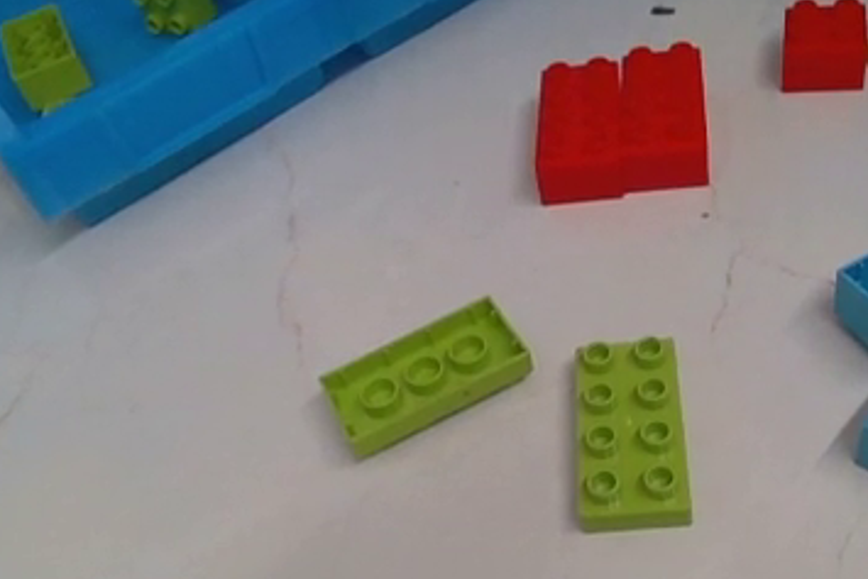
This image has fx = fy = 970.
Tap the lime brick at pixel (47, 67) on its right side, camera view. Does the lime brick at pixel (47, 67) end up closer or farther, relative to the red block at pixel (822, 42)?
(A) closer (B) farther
B
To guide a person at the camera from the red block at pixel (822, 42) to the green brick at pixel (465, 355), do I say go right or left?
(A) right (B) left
B
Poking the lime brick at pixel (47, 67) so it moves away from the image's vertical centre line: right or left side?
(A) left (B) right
B
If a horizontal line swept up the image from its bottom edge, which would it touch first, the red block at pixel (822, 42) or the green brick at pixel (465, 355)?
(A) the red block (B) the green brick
B
